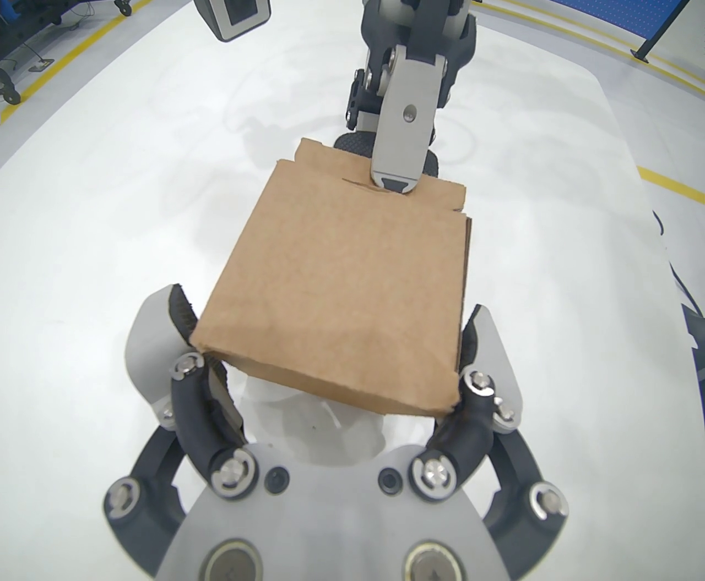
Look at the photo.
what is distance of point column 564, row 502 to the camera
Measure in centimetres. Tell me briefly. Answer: 5.9 centimeters, roughly.
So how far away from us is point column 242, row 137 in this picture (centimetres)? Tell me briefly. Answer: Point column 242, row 137 sits about 21.8 centimeters away.
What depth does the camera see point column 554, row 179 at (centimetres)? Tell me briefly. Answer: Roughly 24.5 centimeters.
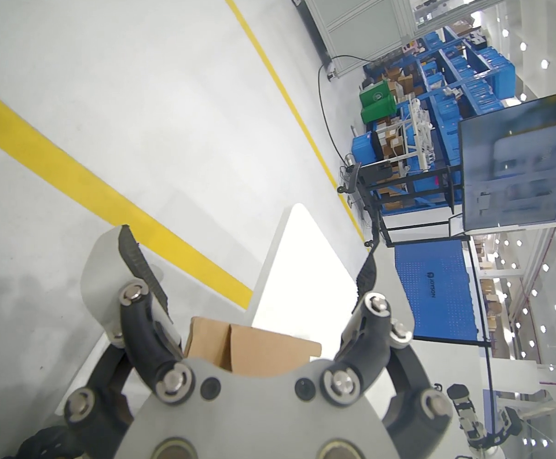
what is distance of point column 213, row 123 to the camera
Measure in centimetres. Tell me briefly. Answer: 104.4 centimeters, roughly.
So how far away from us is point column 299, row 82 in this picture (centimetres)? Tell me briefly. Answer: Point column 299, row 82 sits about 196.3 centimeters away.
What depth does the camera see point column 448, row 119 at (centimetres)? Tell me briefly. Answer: Roughly 318.2 centimeters.
